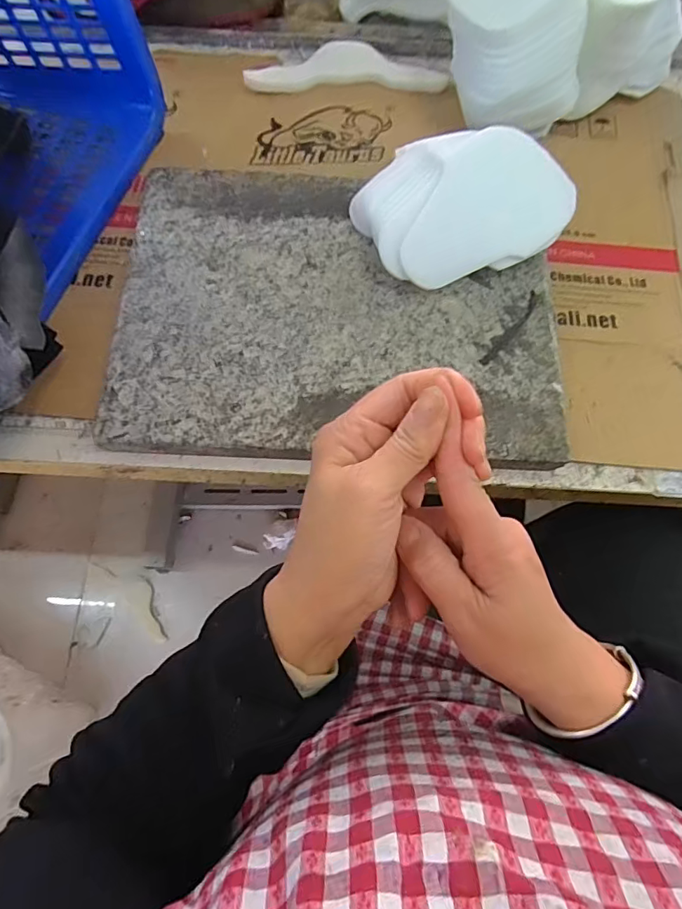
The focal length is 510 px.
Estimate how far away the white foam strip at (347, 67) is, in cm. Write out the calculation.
Edge pixels: (243, 77), (450, 76)
Physical size ≈ 24.1 cm
Size in the image = √((450 - 243)² + (77 - 76)²) = 207 px
Depth = focal length · physical size / size in the image = 510 · 24.1 / 207 = 59.4 cm
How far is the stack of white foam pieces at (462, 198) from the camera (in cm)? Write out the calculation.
Edge pixels: (357, 231), (562, 168)
Physical size ≈ 20.0 cm
Size in the image = √((562 - 357)² + (231 - 168)²) = 214 px
Depth = focal length · physical size / size in the image = 510 · 20.0 / 214 = 47.7 cm
